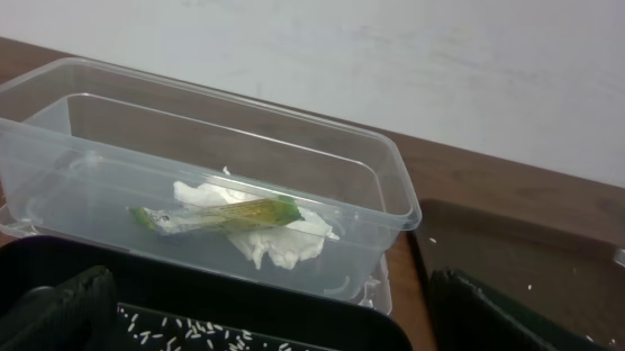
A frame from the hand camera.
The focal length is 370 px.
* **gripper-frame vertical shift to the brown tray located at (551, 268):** 0.21 metres down.
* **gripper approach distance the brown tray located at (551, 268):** 0.23 metres.
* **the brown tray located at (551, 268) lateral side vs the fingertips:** Right.
